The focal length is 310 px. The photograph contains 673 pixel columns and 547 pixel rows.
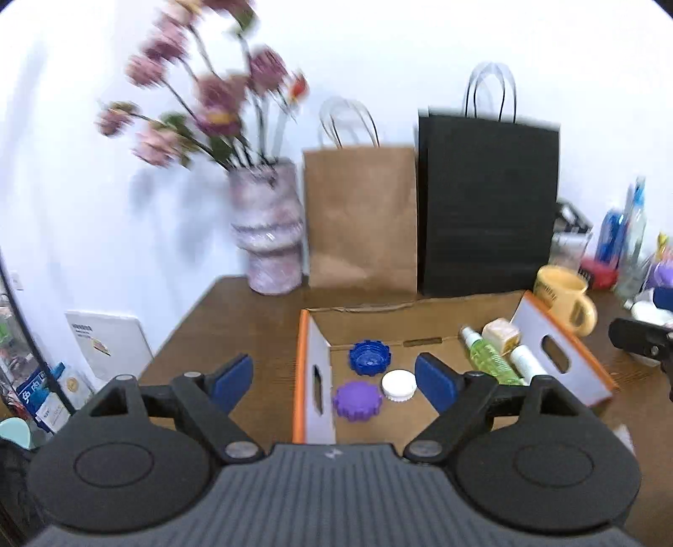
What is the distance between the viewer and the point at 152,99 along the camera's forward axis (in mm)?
531

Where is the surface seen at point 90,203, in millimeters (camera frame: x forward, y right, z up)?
(660, -684, 215)

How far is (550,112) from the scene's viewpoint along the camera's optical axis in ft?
1.545

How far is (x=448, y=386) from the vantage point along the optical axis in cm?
10.7

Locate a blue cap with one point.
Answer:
(369, 358)

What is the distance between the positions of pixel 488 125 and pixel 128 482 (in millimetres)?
559

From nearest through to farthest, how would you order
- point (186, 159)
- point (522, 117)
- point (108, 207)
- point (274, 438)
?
1. point (274, 438)
2. point (186, 159)
3. point (522, 117)
4. point (108, 207)

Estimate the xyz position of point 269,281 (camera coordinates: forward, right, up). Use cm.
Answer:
(58.2, -12.3, -0.1)

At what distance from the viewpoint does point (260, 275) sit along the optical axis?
0.581 meters

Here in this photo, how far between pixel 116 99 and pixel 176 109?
0.664 ft

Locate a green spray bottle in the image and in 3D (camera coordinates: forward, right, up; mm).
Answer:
(490, 358), at (350, 194, -97)

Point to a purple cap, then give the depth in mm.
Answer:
(358, 399), 327 mm

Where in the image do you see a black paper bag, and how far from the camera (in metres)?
(490, 206), 0.477 metres

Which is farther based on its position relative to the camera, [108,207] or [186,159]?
[108,207]

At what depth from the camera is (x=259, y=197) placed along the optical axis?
497 millimetres

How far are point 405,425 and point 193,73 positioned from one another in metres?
0.732

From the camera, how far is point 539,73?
43.6cm

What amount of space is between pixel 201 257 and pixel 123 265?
10.90 inches

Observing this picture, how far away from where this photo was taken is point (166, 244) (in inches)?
27.39

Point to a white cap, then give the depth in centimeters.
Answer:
(398, 385), 34.6 centimeters

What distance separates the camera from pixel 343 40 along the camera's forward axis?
0.464 m

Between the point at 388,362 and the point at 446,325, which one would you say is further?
the point at 446,325

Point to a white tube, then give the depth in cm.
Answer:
[525, 359], 34.4 cm
